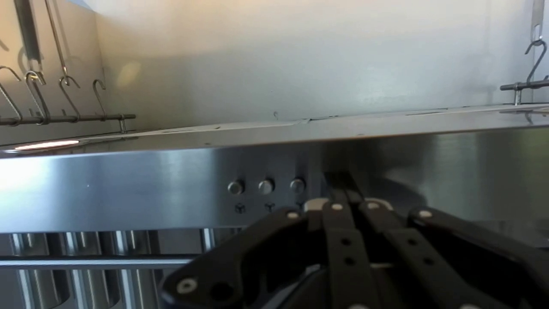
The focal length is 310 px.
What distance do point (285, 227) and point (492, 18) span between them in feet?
2.219

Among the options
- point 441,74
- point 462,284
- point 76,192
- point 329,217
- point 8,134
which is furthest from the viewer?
point 441,74

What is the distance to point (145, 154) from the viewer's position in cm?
18.6

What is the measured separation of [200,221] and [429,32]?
1.970 feet

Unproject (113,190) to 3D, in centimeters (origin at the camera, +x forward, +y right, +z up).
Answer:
(19.3, -10.0, -2.2)

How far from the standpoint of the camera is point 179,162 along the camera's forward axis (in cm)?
18.5

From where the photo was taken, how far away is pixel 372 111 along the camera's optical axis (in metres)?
0.639

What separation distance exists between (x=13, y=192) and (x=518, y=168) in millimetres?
296

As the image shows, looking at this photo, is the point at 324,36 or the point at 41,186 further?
the point at 324,36

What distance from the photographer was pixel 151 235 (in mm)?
222

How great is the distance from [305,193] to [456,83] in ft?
1.855

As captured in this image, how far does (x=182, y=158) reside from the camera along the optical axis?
7.25 inches

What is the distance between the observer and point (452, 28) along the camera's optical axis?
0.595 m

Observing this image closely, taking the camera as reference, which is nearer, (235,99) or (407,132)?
(407,132)

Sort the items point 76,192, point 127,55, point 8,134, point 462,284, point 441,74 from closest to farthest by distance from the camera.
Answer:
point 462,284, point 76,192, point 8,134, point 441,74, point 127,55

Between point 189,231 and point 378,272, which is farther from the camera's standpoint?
point 189,231

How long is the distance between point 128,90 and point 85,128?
179 millimetres

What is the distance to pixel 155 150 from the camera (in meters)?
0.185

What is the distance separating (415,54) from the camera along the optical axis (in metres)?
0.611

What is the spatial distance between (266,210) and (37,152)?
157 millimetres

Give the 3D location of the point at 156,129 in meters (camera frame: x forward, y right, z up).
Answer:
(0.691, -0.262, 0.057)

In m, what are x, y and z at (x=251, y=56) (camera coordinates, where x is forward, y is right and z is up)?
(0.652, -0.051, 0.205)

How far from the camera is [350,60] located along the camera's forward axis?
62.9cm
